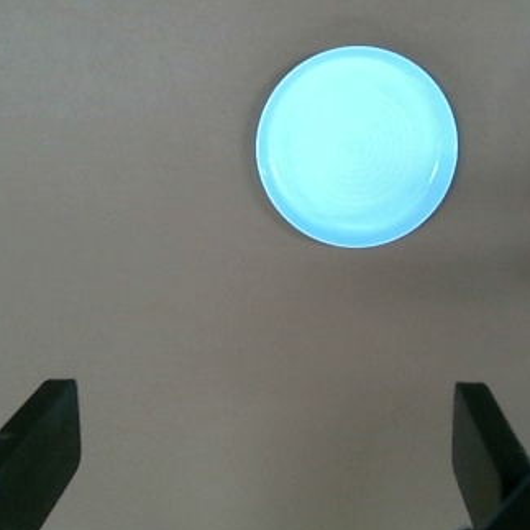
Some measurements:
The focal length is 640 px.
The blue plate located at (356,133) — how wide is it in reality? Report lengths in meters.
about 0.186 meters
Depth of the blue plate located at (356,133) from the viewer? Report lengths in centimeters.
about 59.8 centimeters
